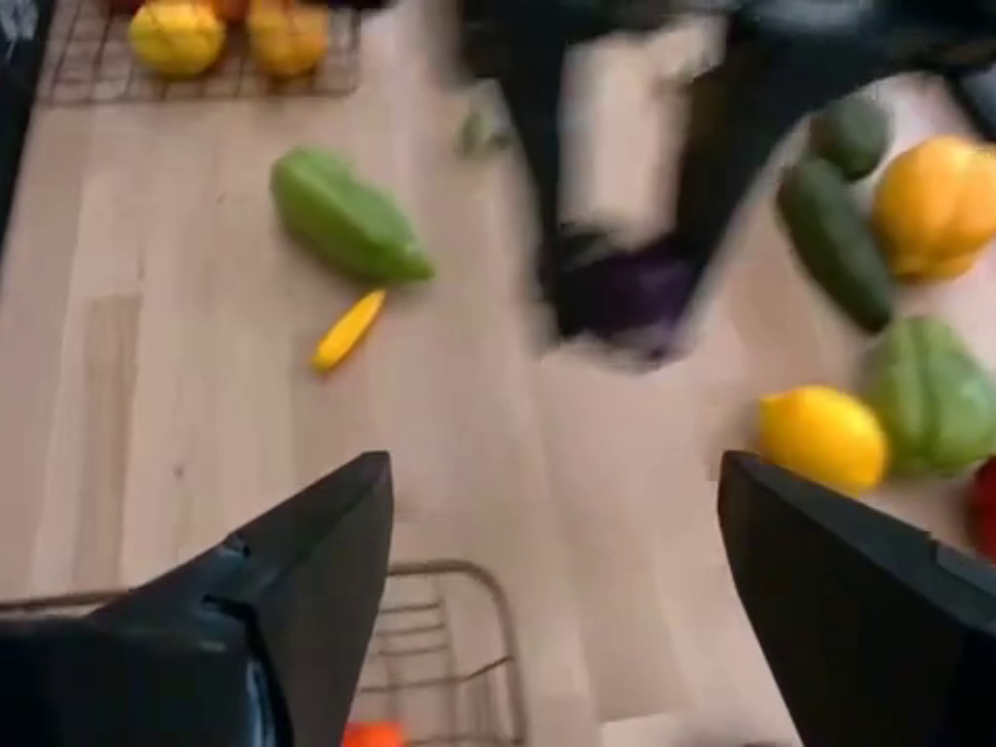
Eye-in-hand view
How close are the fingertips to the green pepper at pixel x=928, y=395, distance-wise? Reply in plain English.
The fingertips are 34 centimeters from the green pepper at pixel x=928, y=395.
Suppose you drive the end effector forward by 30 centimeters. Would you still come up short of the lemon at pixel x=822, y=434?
No
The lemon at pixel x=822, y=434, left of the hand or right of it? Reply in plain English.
For the lemon at pixel x=822, y=434, it's right.
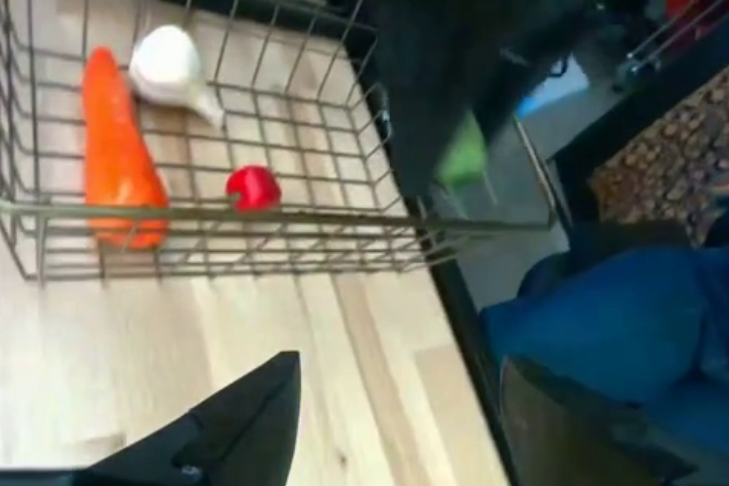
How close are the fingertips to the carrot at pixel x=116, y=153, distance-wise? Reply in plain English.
The fingertips are 23 centimeters from the carrot at pixel x=116, y=153.
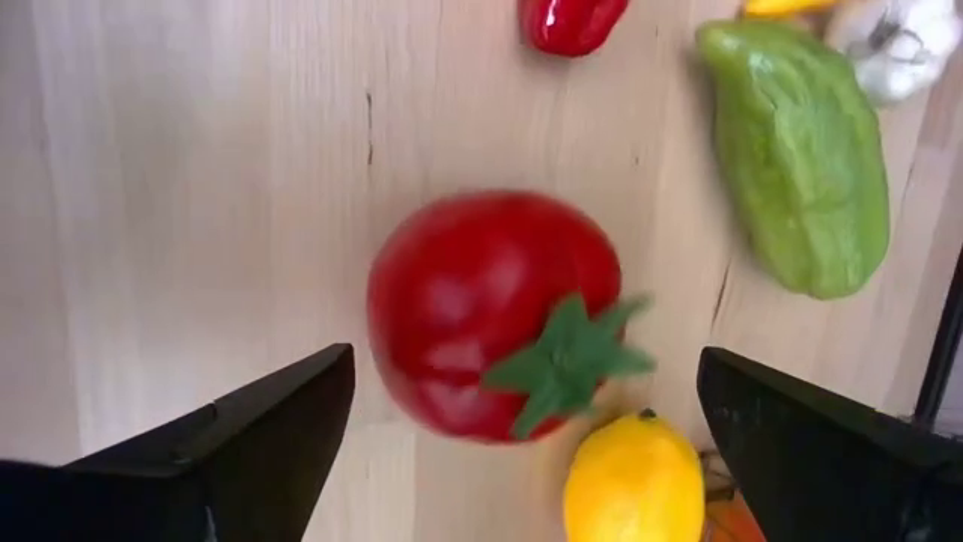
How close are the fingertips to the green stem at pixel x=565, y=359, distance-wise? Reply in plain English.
The fingertips are 1 centimeter from the green stem at pixel x=565, y=359.
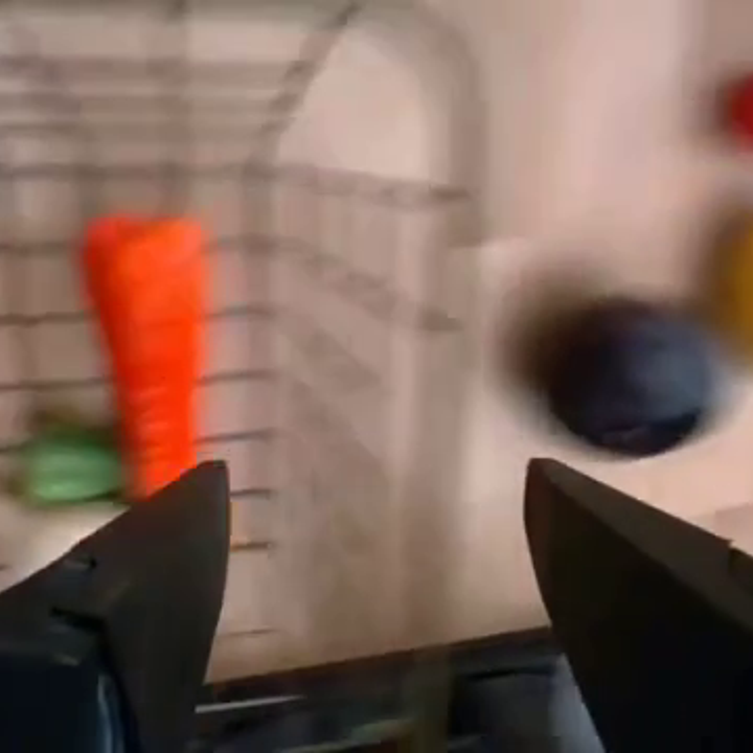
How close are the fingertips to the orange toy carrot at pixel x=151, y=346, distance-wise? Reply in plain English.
The fingertips are 13 centimeters from the orange toy carrot at pixel x=151, y=346.
